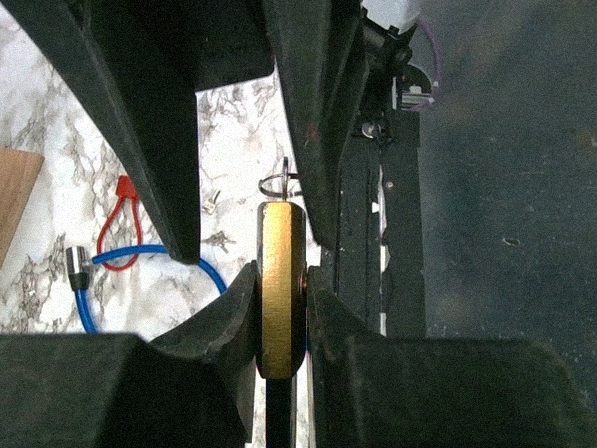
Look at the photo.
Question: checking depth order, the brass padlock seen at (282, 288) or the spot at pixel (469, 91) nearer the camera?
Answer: brass padlock seen at (282, 288)

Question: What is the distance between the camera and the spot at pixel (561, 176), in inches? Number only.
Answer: 22.7

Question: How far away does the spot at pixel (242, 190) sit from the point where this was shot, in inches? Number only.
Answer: 21.9

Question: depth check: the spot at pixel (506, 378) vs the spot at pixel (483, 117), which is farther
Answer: spot at pixel (483, 117)

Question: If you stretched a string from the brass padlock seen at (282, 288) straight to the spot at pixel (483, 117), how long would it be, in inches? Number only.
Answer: 24.6

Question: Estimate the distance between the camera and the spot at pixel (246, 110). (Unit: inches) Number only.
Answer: 23.5

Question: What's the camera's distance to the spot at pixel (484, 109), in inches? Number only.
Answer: 24.0

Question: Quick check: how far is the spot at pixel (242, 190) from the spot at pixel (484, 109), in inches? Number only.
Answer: 16.7

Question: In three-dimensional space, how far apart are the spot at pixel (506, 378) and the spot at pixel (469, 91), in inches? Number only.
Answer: 27.2

